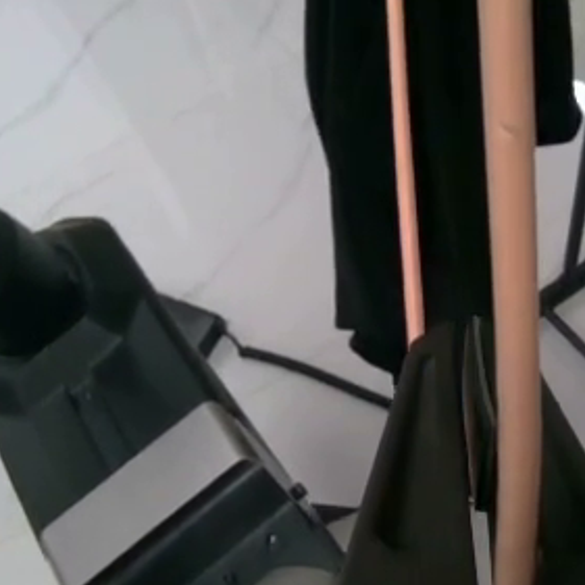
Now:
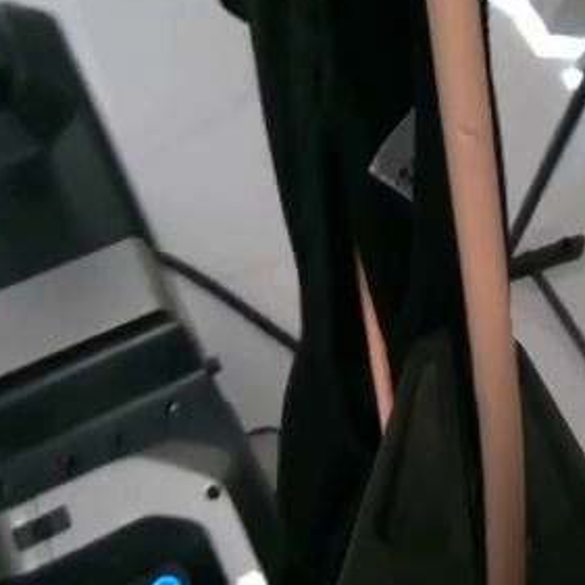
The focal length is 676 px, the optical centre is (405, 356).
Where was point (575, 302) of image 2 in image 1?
out of view
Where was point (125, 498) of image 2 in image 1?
out of view
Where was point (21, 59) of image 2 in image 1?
[87, 268]
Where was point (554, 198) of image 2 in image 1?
out of view
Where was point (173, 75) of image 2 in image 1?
[225, 184]
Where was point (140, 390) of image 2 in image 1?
[242, 530]
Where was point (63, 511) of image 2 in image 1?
out of view
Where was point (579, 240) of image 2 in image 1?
out of view
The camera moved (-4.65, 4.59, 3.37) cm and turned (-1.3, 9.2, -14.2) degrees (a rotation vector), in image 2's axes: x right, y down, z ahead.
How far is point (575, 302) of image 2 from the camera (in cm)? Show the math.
Match in image 1: out of view, so can't triangulate
Estimated depth: about 129.7 cm
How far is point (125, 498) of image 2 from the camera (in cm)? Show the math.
Match in image 1: out of view, so can't triangulate
Estimated depth: about 33.9 cm
